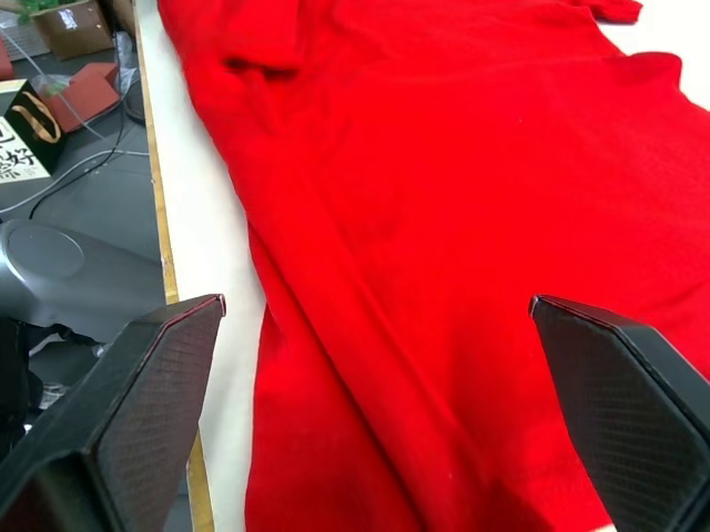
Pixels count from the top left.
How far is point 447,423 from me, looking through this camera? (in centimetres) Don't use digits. Twelve centimetres.
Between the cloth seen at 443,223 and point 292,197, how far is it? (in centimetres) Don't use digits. Six centimetres.
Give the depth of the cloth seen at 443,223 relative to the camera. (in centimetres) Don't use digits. Eighteen centimetres.
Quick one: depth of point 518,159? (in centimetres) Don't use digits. Twenty centimetres.
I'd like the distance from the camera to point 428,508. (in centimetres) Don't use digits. Eleven centimetres.
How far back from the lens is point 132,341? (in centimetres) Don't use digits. Seven centimetres.
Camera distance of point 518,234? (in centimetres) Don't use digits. Seventeen centimetres.
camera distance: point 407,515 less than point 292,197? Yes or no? Yes.
